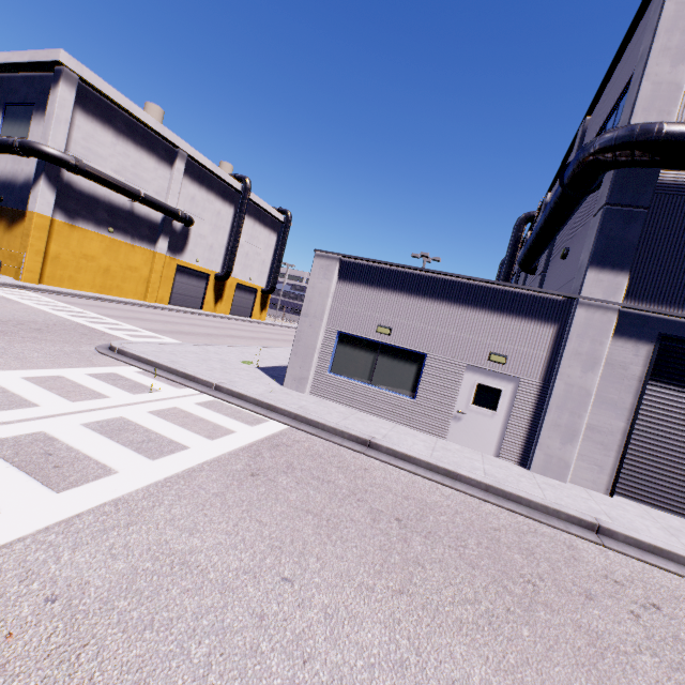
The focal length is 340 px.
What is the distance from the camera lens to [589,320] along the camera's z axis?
358 inches

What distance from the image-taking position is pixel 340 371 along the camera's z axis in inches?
464

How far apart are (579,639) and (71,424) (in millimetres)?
8307

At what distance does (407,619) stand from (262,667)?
1665 millimetres

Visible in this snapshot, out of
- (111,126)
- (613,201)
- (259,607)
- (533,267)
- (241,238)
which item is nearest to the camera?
(259,607)

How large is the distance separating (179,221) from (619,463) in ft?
122

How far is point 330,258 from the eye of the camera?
11680 mm

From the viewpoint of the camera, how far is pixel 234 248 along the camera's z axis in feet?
134

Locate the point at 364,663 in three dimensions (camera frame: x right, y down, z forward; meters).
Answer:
(0.20, 2.95, 3.15)

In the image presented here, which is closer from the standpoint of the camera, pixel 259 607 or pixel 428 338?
pixel 259 607

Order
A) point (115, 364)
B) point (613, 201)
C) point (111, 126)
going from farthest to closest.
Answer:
point (111, 126) > point (115, 364) > point (613, 201)

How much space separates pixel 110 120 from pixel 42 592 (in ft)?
114

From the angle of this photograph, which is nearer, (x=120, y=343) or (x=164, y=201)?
(x=120, y=343)

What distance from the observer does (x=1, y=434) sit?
5359mm

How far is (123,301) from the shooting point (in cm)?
2891

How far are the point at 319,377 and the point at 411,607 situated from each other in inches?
328

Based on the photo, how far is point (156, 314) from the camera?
90.7ft

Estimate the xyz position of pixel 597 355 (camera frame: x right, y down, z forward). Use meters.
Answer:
(6.71, 0.35, 9.01)

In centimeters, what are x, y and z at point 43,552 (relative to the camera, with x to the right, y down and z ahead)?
(-302, 212, 346)

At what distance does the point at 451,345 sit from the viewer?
10469 mm

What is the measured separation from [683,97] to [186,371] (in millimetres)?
15503

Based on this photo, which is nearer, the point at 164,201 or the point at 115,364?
the point at 115,364

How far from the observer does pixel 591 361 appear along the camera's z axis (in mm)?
9055
